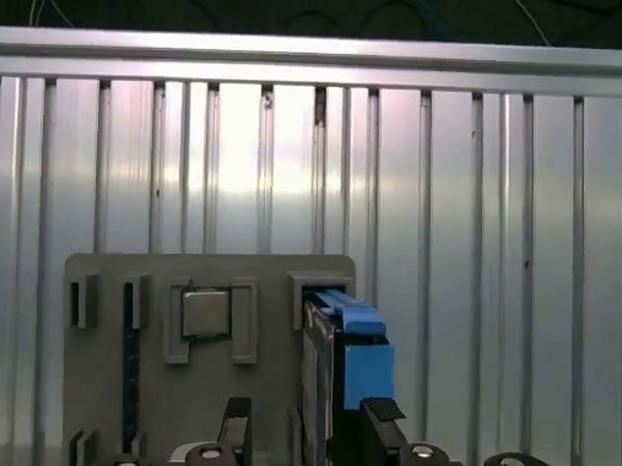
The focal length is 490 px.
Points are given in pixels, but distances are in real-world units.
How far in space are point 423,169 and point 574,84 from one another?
13.5 cm

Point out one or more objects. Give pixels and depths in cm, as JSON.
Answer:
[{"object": "small chip", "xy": [205, 310], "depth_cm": 33.4}, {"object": "disk", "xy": [346, 341], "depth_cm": 20.3}]

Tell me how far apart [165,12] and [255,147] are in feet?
3.27

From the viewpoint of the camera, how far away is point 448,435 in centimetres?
36.9

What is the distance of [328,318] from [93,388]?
0.21 m

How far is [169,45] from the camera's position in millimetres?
353

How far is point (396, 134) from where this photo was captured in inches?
14.66

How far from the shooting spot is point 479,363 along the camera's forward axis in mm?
375

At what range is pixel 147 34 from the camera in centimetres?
35.1

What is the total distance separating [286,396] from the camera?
1.138 ft

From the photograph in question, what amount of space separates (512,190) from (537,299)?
85 mm

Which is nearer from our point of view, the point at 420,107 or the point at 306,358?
the point at 306,358

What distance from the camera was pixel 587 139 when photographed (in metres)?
0.39

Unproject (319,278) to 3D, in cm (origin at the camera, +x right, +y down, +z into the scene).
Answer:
(0.5, 3.1, 33.5)

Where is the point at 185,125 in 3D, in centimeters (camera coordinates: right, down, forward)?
(-9.3, -8.0, 35.6)

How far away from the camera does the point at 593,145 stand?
0.39 meters

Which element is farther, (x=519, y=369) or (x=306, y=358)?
(x=519, y=369)

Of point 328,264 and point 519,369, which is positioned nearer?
point 328,264
